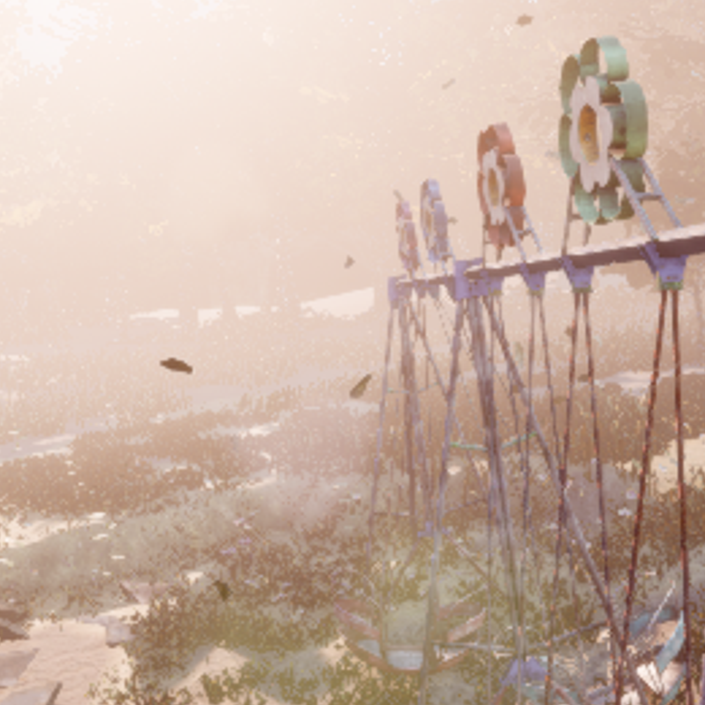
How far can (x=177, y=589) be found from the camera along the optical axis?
19314 millimetres

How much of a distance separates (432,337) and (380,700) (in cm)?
5598

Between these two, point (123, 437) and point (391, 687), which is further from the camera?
point (123, 437)

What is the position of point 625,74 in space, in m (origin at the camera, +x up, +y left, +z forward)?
(1.63, -1.54, 5.16)

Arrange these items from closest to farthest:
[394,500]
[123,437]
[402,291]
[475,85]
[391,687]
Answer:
[391,687]
[402,291]
[394,500]
[123,437]
[475,85]

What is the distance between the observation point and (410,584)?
18254 millimetres

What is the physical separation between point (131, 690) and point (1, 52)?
58853 mm

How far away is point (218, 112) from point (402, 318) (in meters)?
52.1

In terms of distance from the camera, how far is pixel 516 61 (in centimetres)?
6604

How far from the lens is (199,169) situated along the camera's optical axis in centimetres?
6109

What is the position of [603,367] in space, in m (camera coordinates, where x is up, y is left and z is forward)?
(-0.50, -10.77, 40.00)

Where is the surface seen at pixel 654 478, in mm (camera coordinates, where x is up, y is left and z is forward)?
(-2757, -6656, 20743)

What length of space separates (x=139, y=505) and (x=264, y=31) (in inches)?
2070

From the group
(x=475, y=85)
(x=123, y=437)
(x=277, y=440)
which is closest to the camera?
(x=277, y=440)

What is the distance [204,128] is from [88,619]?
164 feet

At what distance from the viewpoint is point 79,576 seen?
66.4 feet

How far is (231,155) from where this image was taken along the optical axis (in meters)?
60.0

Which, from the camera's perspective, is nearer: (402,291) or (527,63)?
(402,291)

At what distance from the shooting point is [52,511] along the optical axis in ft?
76.7

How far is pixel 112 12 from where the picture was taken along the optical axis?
2752 inches

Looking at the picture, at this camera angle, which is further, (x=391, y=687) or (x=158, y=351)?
(x=158, y=351)

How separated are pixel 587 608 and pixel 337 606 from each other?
4.79 metres

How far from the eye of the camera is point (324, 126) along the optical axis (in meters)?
65.1
